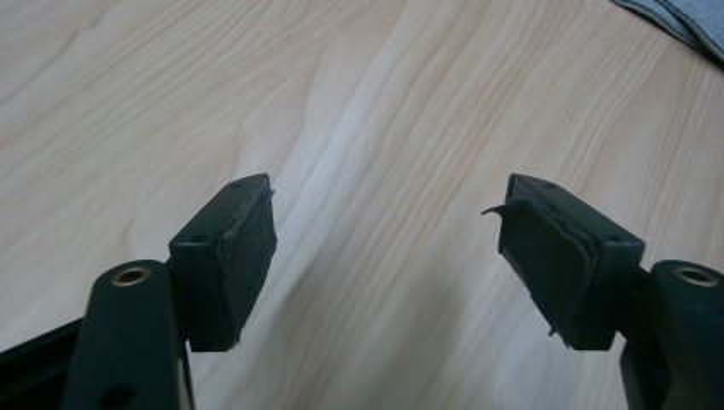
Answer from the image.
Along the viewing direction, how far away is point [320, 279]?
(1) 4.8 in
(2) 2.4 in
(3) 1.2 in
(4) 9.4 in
(1)
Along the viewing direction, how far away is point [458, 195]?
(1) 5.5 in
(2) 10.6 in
(1)
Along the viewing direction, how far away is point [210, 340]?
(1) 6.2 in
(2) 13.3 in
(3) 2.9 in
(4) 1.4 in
(3)
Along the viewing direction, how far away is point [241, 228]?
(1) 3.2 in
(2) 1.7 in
(1)
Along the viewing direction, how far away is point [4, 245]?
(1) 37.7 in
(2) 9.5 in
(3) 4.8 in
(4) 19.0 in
(3)
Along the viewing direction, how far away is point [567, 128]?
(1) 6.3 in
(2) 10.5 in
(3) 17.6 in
(1)
